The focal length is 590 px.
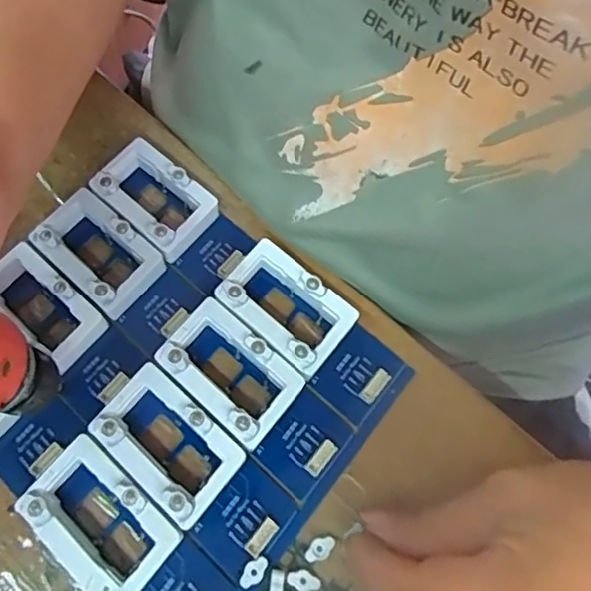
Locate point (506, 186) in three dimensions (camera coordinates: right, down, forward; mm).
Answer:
(80, -44, 234)

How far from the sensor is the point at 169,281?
304mm

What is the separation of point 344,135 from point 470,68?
0.215ft

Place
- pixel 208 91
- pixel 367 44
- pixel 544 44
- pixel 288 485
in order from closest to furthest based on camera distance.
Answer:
1. pixel 544 44
2. pixel 367 44
3. pixel 288 485
4. pixel 208 91

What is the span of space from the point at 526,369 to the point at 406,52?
0.858ft

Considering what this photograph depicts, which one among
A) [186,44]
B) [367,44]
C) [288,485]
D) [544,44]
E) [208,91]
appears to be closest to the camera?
[544,44]

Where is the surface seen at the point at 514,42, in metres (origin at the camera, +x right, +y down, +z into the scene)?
(0.077, -0.091, 0.208)

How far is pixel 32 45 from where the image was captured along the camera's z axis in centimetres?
22.3

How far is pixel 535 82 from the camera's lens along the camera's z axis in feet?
0.693

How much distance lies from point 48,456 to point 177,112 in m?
0.203

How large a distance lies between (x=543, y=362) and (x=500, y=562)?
0.801ft

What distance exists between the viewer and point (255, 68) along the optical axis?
0.285 metres

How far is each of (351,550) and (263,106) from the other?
0.200 m

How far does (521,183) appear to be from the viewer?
9.00 inches

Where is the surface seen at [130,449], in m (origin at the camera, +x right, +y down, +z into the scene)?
(-0.073, 0.065, 0.266)

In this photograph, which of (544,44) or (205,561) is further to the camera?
(205,561)

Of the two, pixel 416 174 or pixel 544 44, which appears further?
pixel 416 174

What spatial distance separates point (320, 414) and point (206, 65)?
197mm

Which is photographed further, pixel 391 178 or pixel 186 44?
pixel 186 44

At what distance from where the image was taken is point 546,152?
0.217 meters

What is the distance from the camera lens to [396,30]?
0.790ft

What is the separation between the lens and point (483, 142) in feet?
0.780

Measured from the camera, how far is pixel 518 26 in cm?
20.3
